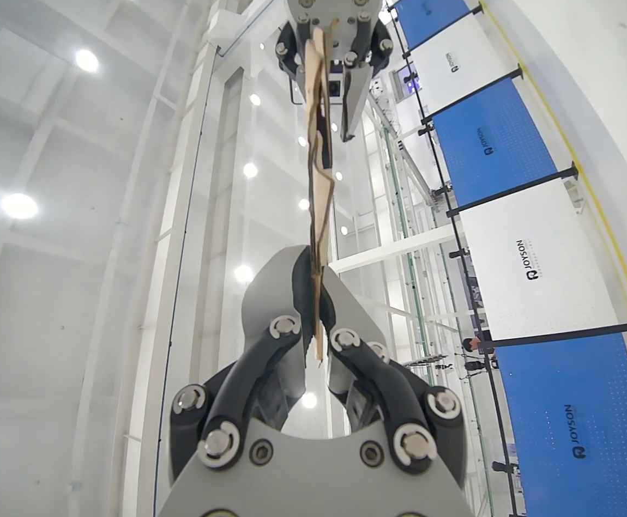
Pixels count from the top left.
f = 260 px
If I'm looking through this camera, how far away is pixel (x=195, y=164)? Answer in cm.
Maybe 640.8 centimeters.

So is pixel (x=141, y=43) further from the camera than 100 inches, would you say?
Yes

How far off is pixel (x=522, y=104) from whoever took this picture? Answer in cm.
I'd say 256.7 centimeters.

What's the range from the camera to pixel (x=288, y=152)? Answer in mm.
I'd say 9401 millimeters.

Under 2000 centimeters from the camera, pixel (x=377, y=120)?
Yes

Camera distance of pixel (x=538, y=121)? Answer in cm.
Roughly 240.6 centimeters from the viewpoint.

